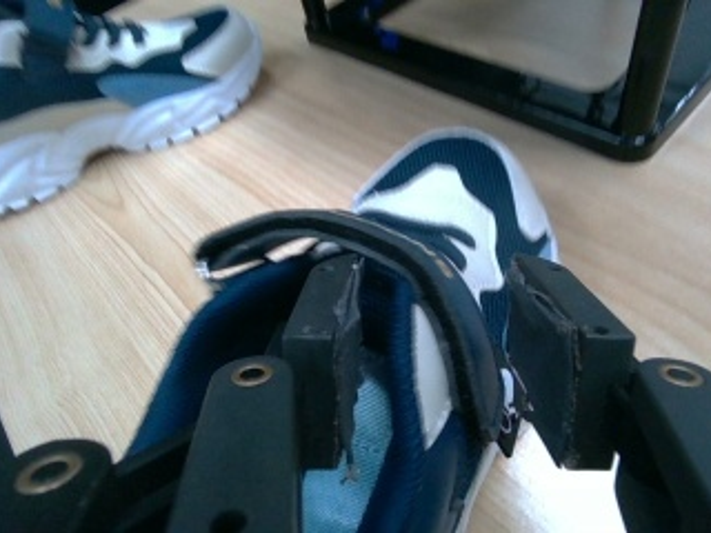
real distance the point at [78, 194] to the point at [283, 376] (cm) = 30.8
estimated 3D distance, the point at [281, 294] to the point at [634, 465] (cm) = 7.5
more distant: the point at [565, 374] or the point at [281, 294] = point at [281, 294]
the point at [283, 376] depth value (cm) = 6.9
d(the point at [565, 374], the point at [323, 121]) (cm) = 26.4
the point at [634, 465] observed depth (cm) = 6.4
